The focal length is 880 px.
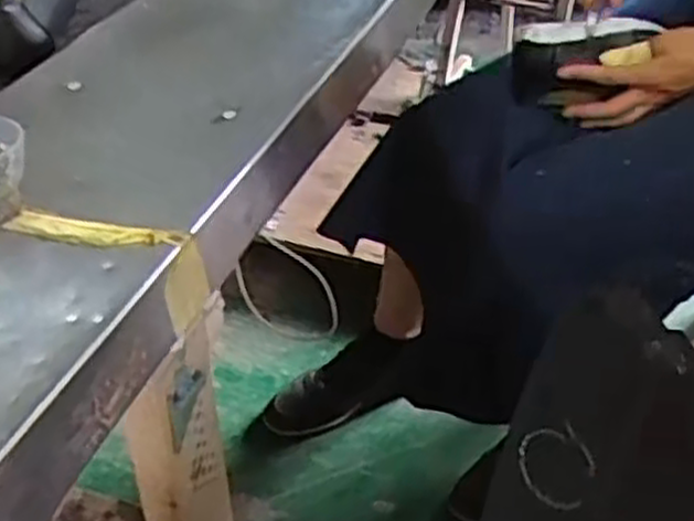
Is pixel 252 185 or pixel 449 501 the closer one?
pixel 252 185

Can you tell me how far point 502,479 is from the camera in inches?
23.38

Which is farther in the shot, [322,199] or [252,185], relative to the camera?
[322,199]

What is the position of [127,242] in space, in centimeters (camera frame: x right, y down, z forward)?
(-12.9, -1.1, 52.4)

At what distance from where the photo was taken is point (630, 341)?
66.8cm

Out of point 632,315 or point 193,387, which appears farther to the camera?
point 193,387

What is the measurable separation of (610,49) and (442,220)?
27.2cm

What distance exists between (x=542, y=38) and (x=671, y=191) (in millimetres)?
249

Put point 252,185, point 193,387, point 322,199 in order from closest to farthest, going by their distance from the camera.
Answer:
1. point 252,185
2. point 193,387
3. point 322,199

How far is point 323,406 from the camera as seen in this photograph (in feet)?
4.29

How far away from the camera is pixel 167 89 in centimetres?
69.4

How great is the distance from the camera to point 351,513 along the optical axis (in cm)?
119.0

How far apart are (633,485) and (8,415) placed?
0.42 m

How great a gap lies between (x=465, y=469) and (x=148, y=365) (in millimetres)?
802

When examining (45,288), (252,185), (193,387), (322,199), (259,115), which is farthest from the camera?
(322,199)

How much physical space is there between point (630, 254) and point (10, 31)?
0.64 meters

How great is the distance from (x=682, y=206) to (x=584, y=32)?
226mm

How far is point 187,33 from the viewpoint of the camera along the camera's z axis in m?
0.76

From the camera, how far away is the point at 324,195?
1579 mm

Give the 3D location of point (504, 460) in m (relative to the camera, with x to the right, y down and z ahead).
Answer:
(0.110, 0.139, 0.606)

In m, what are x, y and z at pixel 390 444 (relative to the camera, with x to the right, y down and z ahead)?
(0.063, 0.266, 1.272)

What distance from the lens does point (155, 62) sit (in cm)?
71.9

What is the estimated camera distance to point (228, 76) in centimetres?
71.2
